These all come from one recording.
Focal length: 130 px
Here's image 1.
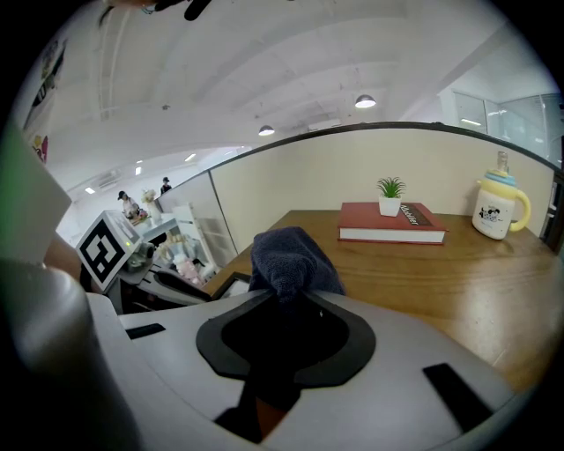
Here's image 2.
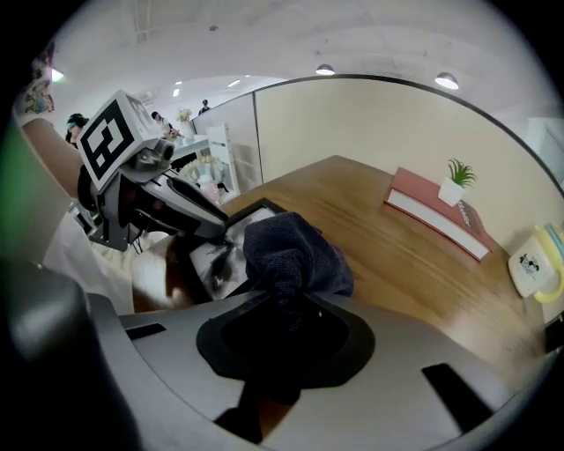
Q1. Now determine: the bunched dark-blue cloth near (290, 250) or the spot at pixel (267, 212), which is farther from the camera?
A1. spot at pixel (267, 212)

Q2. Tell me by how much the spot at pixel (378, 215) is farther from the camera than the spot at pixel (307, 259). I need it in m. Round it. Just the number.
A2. 0.1

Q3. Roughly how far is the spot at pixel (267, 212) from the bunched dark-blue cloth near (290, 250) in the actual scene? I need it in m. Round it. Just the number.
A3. 0.1

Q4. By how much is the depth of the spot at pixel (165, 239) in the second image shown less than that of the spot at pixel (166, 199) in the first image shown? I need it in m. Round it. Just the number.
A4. 1.2

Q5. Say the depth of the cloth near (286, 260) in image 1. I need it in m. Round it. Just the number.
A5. 0.1

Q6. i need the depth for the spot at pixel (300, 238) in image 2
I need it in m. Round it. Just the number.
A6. 0.1

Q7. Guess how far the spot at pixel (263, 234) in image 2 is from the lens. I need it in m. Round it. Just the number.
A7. 0.1

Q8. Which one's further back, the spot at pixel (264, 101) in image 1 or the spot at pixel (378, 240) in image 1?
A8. spot at pixel (264, 101) in image 1

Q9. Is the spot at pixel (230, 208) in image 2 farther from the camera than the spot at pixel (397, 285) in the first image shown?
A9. Yes.

